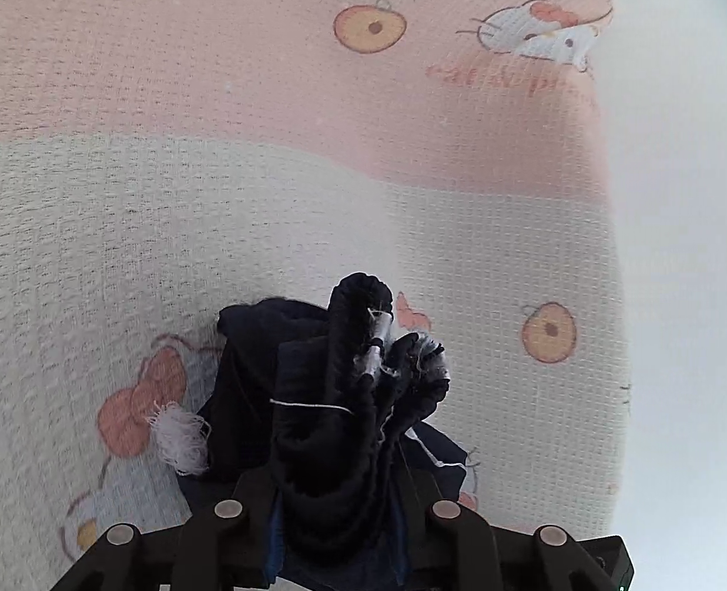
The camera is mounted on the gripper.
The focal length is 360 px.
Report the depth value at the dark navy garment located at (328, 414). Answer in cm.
approximately 9.4 cm
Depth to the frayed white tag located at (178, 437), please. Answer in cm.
approximately 12.2 cm
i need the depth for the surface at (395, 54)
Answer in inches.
approximately 12.0 in
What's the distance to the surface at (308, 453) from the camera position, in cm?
approximately 8.9 cm
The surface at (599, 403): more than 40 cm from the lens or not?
nope
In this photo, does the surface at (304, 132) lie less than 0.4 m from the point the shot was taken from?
yep
